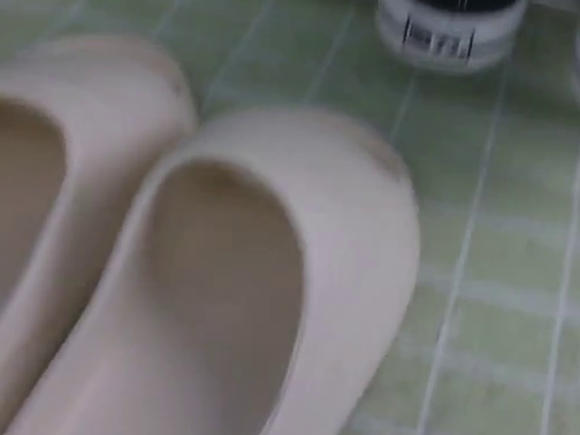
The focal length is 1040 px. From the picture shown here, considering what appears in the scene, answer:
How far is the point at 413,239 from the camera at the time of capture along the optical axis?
1.534ft

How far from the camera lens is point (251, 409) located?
0.40 meters

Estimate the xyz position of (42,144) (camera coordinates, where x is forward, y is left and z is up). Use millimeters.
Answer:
(486, 111, 33)

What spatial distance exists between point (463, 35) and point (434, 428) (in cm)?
17.2

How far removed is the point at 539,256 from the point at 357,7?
0.22m

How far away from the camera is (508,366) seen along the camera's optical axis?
44.8 cm

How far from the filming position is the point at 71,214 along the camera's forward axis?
1.371 ft

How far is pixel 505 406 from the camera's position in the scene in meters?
0.43

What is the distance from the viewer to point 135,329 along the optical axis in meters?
0.42

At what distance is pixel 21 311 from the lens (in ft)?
1.33

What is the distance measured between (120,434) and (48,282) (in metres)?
0.07

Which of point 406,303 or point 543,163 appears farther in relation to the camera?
point 543,163

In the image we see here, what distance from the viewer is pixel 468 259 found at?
19.38 inches

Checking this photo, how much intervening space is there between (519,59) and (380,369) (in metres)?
0.25

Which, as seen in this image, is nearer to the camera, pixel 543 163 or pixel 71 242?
pixel 71 242

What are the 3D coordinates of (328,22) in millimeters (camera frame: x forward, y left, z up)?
(624, -23, 117)

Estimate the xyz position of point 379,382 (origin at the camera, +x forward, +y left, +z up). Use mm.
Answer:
(441, -38, -70)

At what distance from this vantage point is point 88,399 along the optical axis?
39.3 centimetres

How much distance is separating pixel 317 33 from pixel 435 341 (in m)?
0.23

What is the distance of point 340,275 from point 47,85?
0.14m
